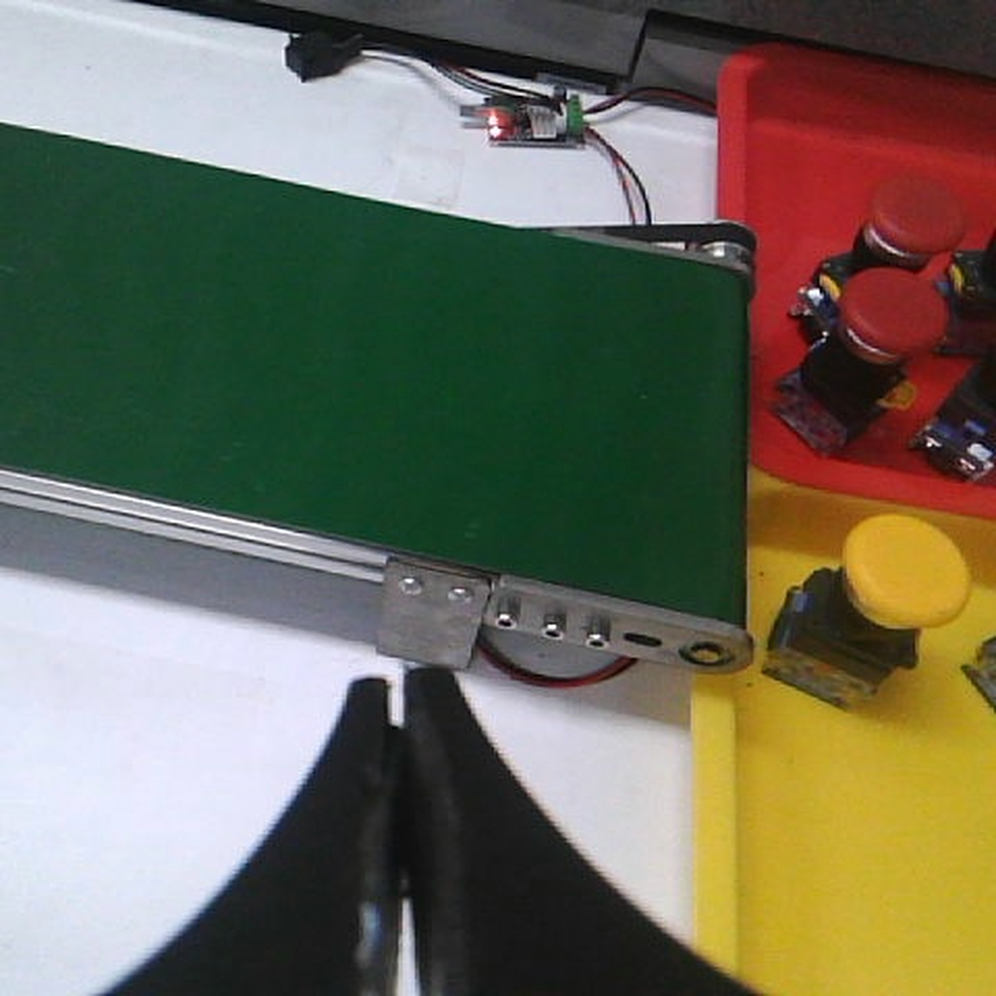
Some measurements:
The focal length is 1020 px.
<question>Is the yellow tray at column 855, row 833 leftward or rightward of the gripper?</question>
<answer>right</answer>
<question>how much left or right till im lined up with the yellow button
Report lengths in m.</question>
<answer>right by 0.150 m</answer>
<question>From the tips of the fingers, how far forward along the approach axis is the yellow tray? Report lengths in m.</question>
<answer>approx. 0.182 m</answer>
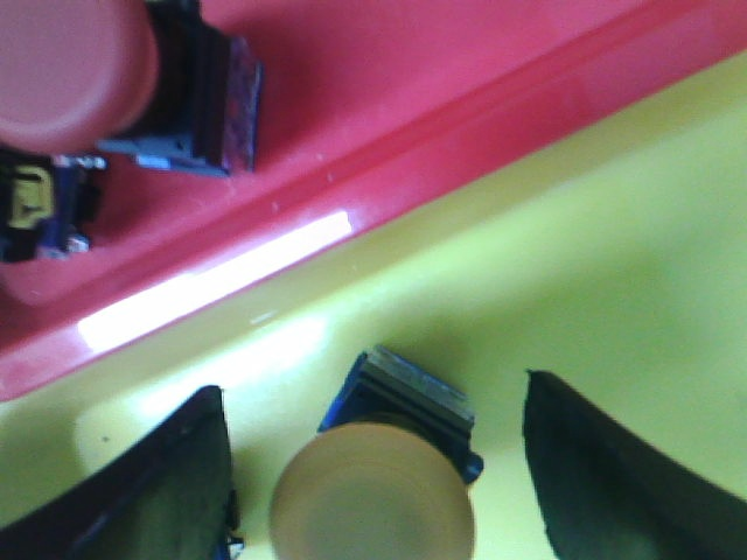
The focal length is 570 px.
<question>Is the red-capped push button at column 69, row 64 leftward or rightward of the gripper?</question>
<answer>left</answer>
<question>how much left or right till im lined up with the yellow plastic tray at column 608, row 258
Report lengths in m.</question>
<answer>right by 0.067 m</answer>
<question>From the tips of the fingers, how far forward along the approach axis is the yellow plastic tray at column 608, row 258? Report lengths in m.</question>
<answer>approx. 0.062 m</answer>
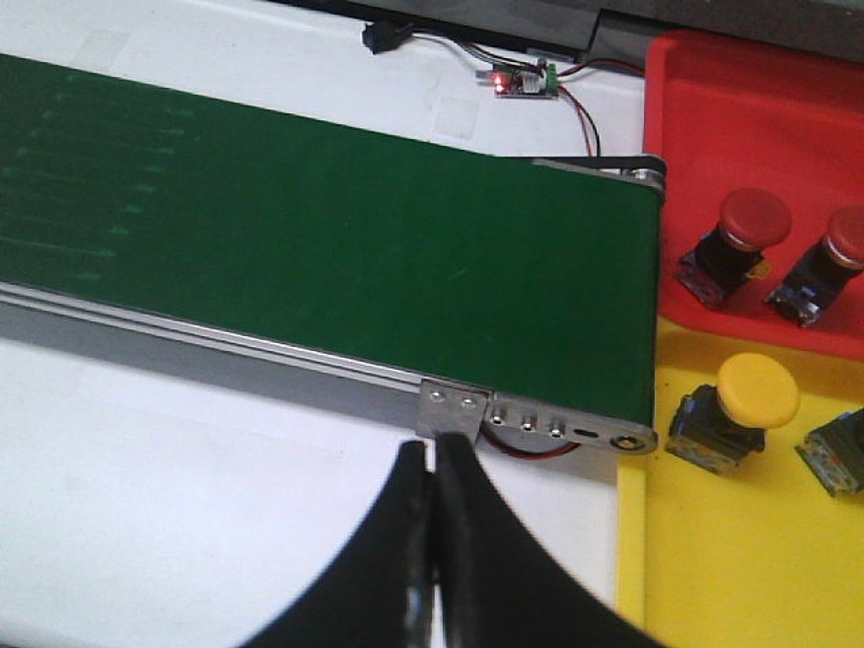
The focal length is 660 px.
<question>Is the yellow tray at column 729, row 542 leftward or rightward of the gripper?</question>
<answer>right</answer>
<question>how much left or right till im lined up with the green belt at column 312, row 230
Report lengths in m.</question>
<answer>left by 0.066 m</answer>
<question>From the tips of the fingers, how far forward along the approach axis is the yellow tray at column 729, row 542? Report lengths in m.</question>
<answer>approx. 0.188 m</answer>
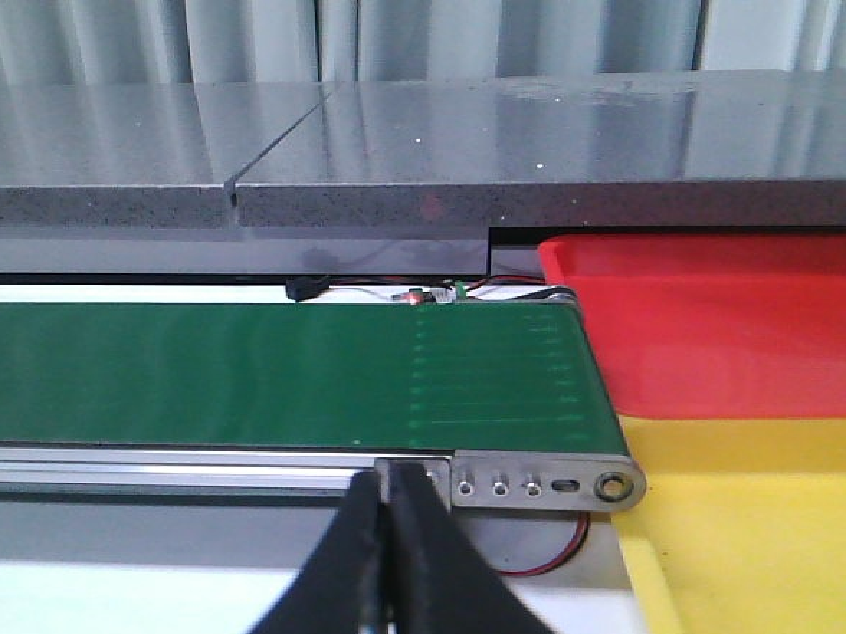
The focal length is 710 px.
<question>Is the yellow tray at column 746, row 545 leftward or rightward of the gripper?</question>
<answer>right</answer>
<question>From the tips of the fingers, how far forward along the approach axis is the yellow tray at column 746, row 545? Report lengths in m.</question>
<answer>approx. 0.187 m</answer>
